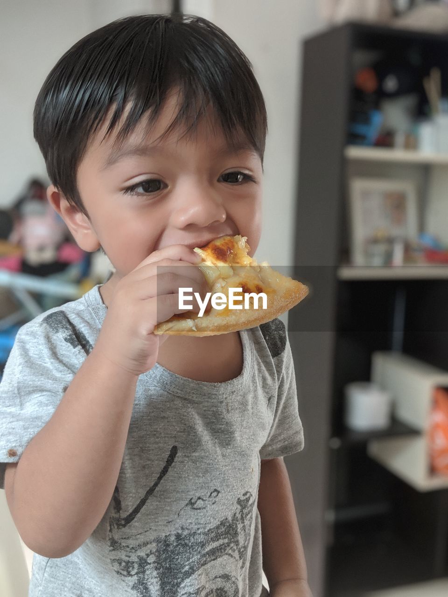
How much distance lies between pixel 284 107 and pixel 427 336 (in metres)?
0.64

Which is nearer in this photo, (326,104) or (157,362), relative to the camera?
(157,362)

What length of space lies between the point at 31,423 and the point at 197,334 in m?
0.13

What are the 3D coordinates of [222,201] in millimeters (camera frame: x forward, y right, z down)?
(276, -1, -49)

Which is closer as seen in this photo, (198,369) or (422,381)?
(198,369)

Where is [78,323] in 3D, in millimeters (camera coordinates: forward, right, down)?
(334, -90, 15)

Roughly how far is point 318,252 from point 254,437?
2.50 ft

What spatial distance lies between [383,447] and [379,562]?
0.26 m

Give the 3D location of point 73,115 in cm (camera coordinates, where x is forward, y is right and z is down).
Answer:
(27, -8, -9)

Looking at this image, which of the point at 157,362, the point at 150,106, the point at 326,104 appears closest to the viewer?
the point at 150,106

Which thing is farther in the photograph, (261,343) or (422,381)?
(422,381)

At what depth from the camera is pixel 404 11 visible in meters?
1.11

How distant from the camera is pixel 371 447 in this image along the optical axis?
1.38 meters

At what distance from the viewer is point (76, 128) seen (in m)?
0.28

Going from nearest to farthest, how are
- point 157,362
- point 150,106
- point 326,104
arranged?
point 150,106
point 157,362
point 326,104

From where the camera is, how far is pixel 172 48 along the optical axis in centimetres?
28

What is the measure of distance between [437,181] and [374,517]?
2.80 ft

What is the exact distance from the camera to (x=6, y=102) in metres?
0.62

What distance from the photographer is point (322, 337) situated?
106 centimetres

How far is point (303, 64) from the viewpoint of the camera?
105 centimetres

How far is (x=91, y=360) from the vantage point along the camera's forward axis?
0.27m

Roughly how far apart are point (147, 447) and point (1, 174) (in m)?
0.86

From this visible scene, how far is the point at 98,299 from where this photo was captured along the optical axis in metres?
0.34
